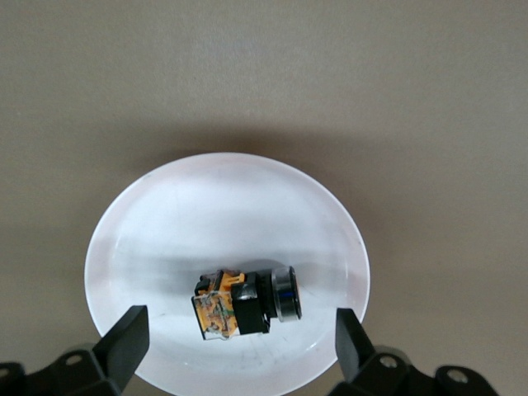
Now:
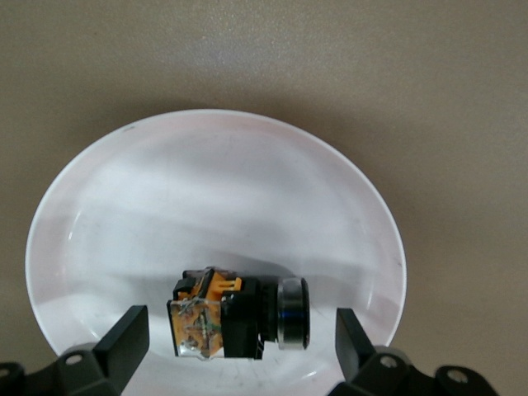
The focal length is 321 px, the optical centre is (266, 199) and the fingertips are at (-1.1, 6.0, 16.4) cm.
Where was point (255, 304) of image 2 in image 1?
[256, 290]
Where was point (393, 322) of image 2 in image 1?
[365, 293]
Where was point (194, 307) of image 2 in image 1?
[211, 298]
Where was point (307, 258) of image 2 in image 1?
[292, 252]
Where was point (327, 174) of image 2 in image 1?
[295, 186]
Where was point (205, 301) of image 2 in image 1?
[219, 292]
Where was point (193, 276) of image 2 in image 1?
[208, 278]
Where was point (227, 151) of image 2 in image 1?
[218, 180]
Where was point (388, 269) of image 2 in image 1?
[354, 251]
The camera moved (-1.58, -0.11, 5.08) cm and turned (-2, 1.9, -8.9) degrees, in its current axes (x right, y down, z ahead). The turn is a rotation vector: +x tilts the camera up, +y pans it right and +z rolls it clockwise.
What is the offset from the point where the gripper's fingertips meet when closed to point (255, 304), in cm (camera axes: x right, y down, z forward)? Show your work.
Match in image 1: (256, 290)
Lens distortion: small
Corrected for the turn = (256, 290) rotated by (2, -1.9, 8.9) degrees = (233, 275)
Parallax in y = 275 − 304 = -29 px
Pixels from centre = 275 − 199 = 76 px
Depth = (focal length × move down − pixels from centre × move ahead) / parallax = (321 × (-0.11) − 76 × 5.08) / (-29) = (-35.31 − 386.08) / (-29) = -421.39 / (-29) = 14.5 cm
Right of the camera = (x − centre x) × depth / focal length = (255 − 266) × 14.5 / 321 = -0.5 cm
Down from the camera = (y − centre y) × depth / focal length = (304 − 199) × 14.5 / 321 = 4.7 cm
Offset = (right, down, depth) − fingertips = (-0.5, 4.7, 14.5) − (-1.1, 6.0, 16.4) = (0.6, -1.3, -1.9) cm
Between the fingers? maybe
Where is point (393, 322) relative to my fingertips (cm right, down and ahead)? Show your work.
Match in image 1: (365, 293)
Lens distortion: small
Corrected for the turn = (365, 293) rotated by (2, -1.9, 8.9) degrees = (338, 293)
Parallax in x = 338 − 393 = -55 px
Pixels from centre = 338 − 266 = 72 px
Depth = (focal length × move right − pixels from centre × move ahead) / parallax = (321 × (-1.58) − 72 × 5.08) / (-55) = (-507.18 − 365.76) / (-55) = -872.94 / (-55) = 15.9 cm
Right of the camera ≈ 6.4 cm
Down from the camera ≈ 6.2 cm
Offset = (right, down, depth) − fingertips = (6.4, 6.2, 15.9) − (-1.1, 6.0, 16.4) = (7.5, 0.2, -0.5) cm
Between the fingers? no
